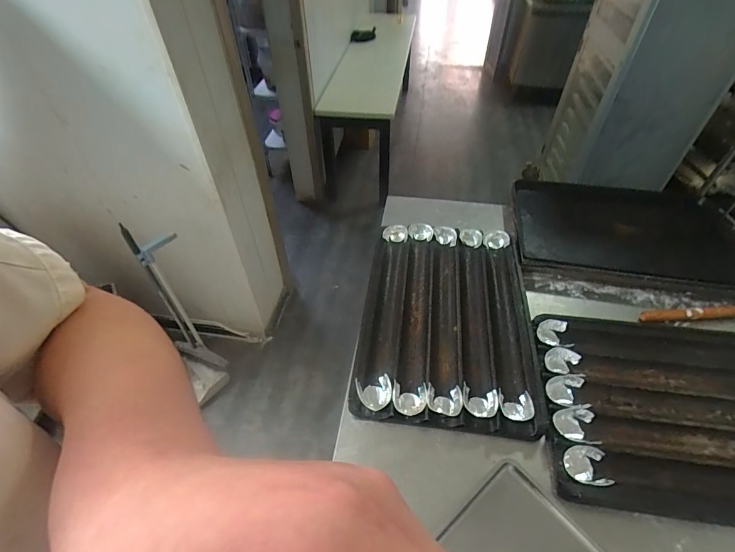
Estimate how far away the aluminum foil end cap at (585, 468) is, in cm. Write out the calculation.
Endpoints: (565, 451), (614, 484)
Actual size ≈ 11.0 cm
Size in pixels = √((614 − 565)² + (484 − 451)²) = 59 px
Focal length ≈ 390 px
Depth = focal length × actual size / size in pixels = 390 × 11.0 / 59 = 72.7 cm
